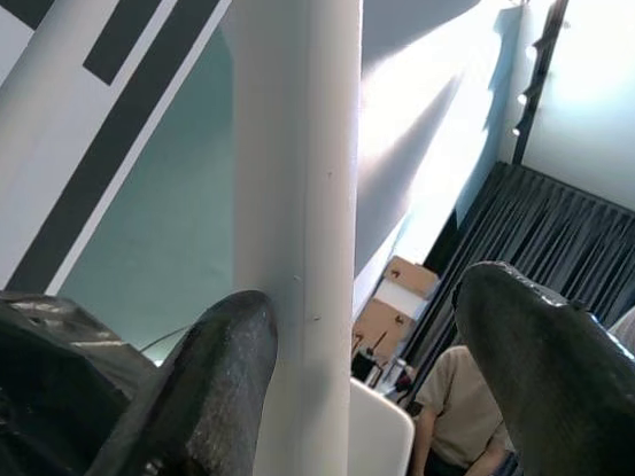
**Depth to the point at (297, 162), please. In mm, please. A rough figure will do. Format: JSON**
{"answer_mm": 101}

**Quick sanity check: the point at (273, 244) more than 260 mm out from the camera? Format: JSON**
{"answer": false}

**which of the point at (295, 274) and the point at (602, 376) does the camera see from farther away
Format: JSON**
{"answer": "point at (295, 274)"}

